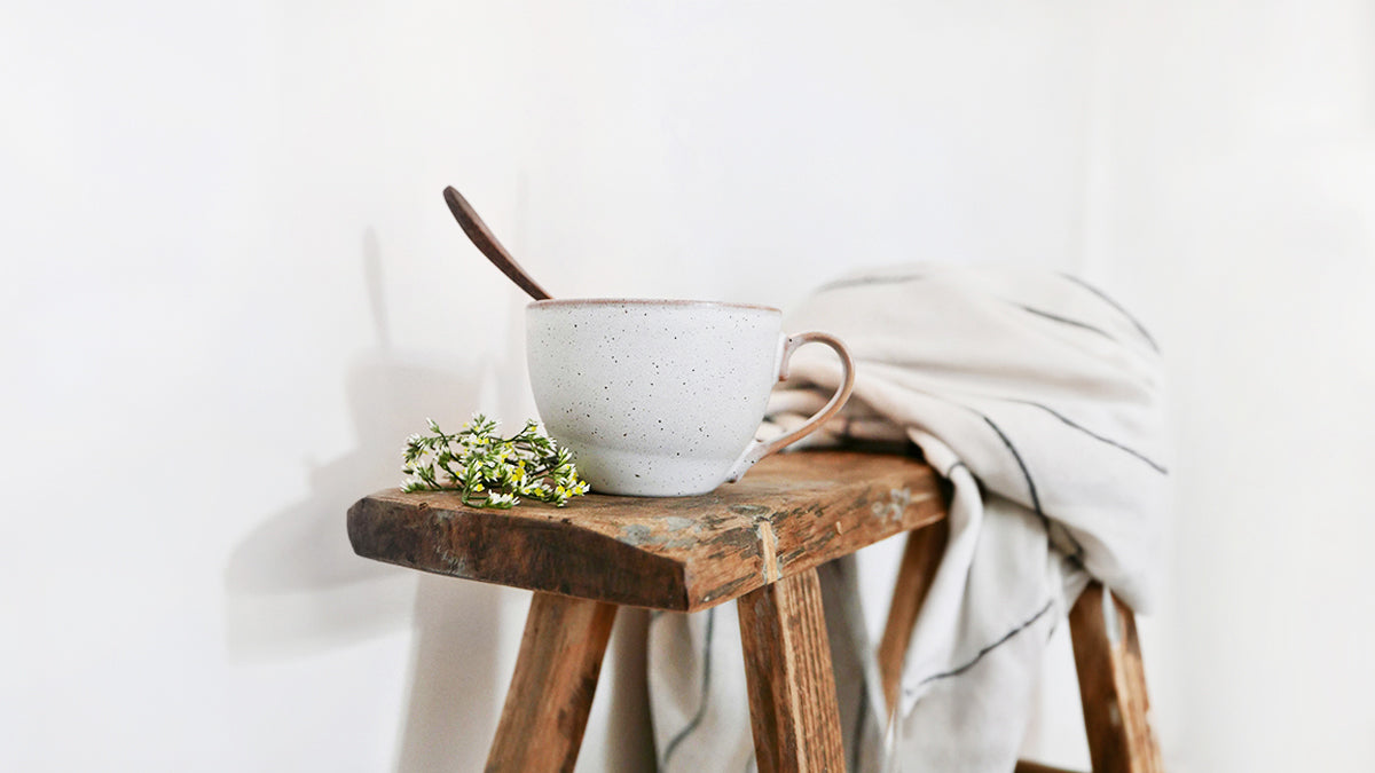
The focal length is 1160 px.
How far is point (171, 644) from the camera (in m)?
0.465
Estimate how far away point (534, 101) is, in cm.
63.0
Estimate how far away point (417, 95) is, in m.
0.562
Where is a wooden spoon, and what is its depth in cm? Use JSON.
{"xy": [489, 244], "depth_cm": 51.0}
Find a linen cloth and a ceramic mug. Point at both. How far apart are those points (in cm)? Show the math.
Linen cloth: pixel (1012, 507), depth ≈ 68.1 cm
Ceramic mug: pixel (662, 389), depth ≈ 46.0 cm
Difference in the image plane ≈ 21.3 cm
Depth difference = 68.1 − 46.0 = 22.1 cm
Distance = √(difference in the image plane² + depth difference²) = √(21.3² + 22.1²) = 30.7 cm
